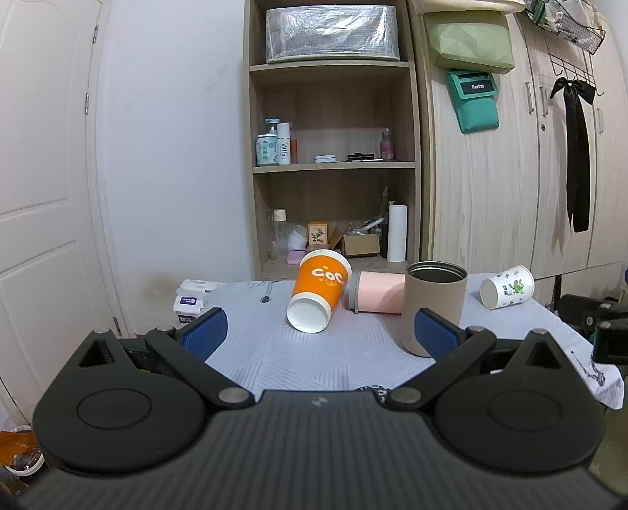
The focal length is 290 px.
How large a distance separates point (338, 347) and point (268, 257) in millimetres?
671

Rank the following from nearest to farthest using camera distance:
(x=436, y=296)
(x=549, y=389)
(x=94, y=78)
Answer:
(x=549, y=389), (x=436, y=296), (x=94, y=78)

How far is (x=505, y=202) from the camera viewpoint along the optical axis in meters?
0.758

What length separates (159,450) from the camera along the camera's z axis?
0.039m

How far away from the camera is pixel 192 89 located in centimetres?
107.2

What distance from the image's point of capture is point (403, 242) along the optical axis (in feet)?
3.054

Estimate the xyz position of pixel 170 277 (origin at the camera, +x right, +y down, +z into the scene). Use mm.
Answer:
(-715, 168, 1297)

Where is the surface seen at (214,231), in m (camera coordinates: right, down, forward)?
(-0.456, -0.052, 1.237)

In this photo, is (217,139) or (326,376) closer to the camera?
(326,376)

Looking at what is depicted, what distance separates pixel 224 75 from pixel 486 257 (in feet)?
4.001

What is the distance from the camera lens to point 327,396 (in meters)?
0.060

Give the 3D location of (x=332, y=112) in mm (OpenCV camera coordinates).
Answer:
(56, -494, 1029)

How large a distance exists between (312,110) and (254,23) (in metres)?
0.407

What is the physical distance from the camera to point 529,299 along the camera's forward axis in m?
0.446

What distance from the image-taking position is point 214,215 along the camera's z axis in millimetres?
1217

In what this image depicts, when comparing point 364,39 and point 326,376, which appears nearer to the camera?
point 326,376

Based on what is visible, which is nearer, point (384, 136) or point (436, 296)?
point (436, 296)

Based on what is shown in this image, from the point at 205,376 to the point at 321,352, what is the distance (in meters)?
0.318

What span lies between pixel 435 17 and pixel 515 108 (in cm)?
36.8

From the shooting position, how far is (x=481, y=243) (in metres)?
0.793

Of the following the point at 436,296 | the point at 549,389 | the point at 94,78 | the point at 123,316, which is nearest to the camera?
the point at 549,389

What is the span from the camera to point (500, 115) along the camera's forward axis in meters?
0.690

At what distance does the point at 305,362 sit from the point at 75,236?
1.262 m
